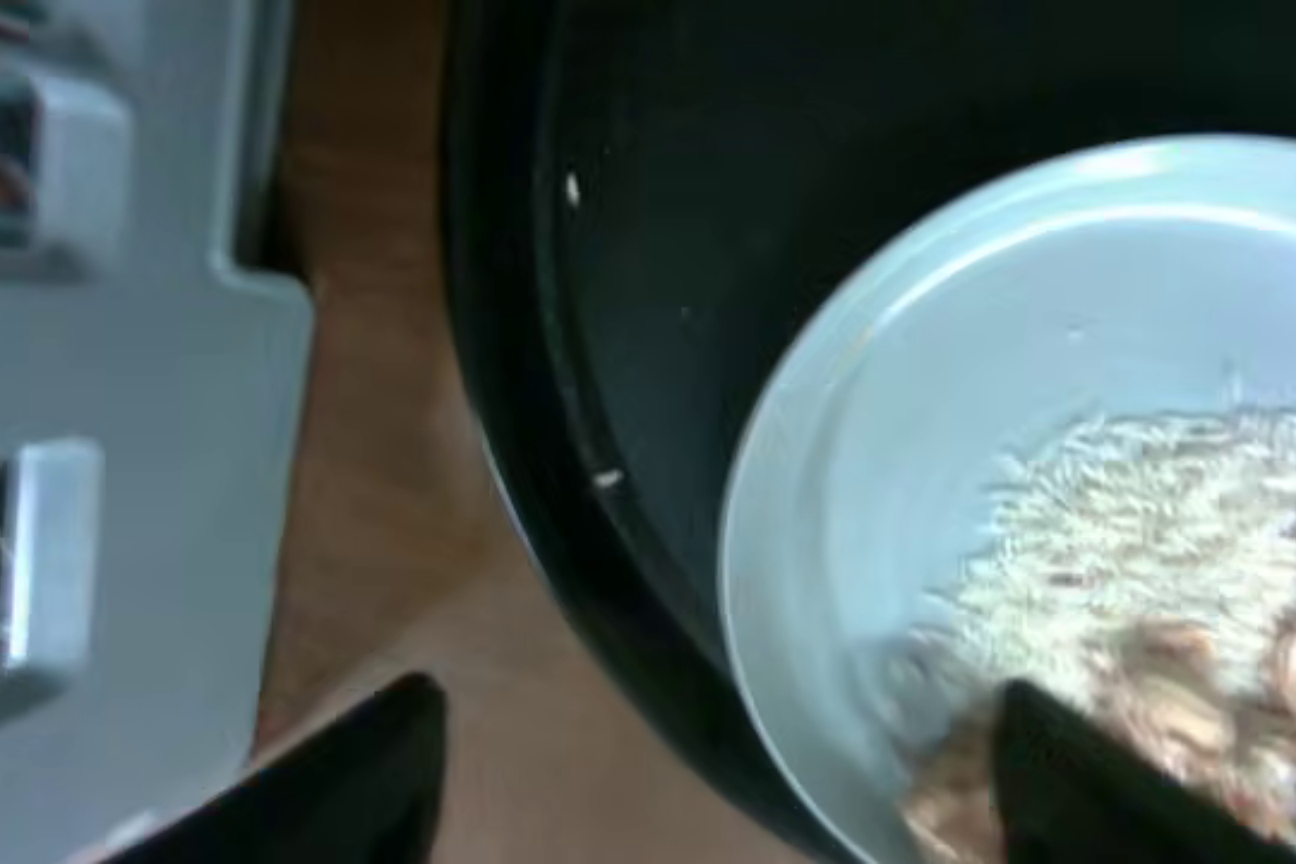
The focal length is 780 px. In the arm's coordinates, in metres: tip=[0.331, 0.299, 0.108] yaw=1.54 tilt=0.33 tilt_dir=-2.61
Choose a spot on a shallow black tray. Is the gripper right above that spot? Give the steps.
Shallow black tray: at (702, 145)
Where the gripper would land: (790, 505)
Error right in the image: about -0.024 m
Error up in the image: about 0.088 m
Image right, in the arm's axes = (cos(yaw), sin(yaw)) = (cos(1.54), sin(1.54)) = (0.031, 1.000)
Image up, in the arm's axes = (-sin(yaw), cos(yaw)) = (-1.000, 0.031)
Move = error right * image right + error up * image up = -0.024 * (0.031, 1.000) + 0.088 * (-1.000, 0.031) = (-0.089, -0.021) m
Target = tip + move = (0.331, 0.299) + (-0.089, -0.021) = (0.242, 0.278) m
Distance to move = sqrt((-0.089)^2 + (-0.021)^2) = 0.091 m
Lined up (within 0.02 m)? 0.091 >= 0.02, so no
